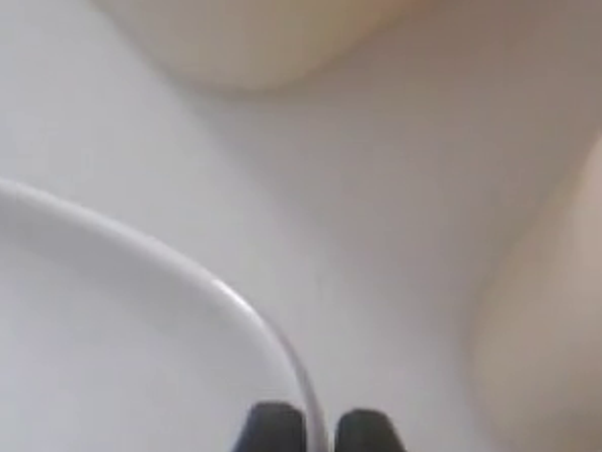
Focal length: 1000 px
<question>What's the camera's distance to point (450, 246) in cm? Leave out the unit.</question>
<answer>35.0</answer>
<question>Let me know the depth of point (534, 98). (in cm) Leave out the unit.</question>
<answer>38.1</answer>
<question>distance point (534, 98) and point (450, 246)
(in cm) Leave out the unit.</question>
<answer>7.4</answer>
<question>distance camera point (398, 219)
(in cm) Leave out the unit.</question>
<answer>35.2</answer>
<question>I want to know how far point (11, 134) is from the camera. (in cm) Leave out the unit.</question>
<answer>35.1</answer>
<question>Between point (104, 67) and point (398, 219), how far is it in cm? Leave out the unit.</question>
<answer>11.9</answer>
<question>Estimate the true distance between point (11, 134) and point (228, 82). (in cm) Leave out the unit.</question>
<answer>7.7</answer>
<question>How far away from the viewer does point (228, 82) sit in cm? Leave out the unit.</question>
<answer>35.3</answer>
